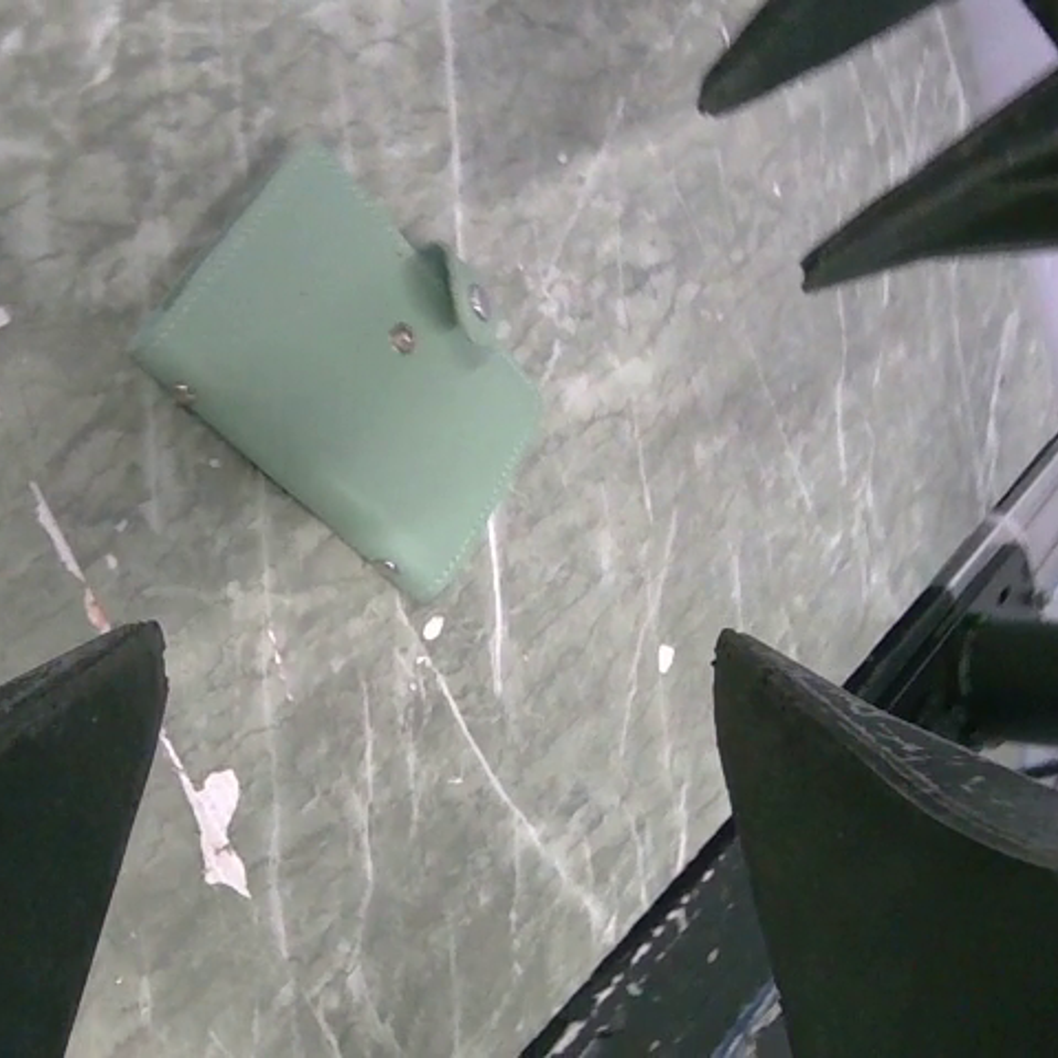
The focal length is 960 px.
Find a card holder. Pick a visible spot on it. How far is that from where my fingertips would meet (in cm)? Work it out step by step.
Where the fingertips would meet: pixel (434, 646), depth: about 14.9 cm
Card holder: pixel (316, 342), depth: about 24.5 cm
Forward = object depth - fingertip depth = 24.5 - 14.9 = 9.6 cm
Right of the fingertips: about -3.4 cm
Down from the fingertips: about -6.7 cm
Straight-line distance = sqrt(forward^2 + right^2 + down^2) = sqrt(9.6^2 + (-3.4)^2 + (-6.7)^2) = 12.2 cm
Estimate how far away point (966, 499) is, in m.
0.519
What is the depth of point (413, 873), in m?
0.275
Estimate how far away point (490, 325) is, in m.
0.283
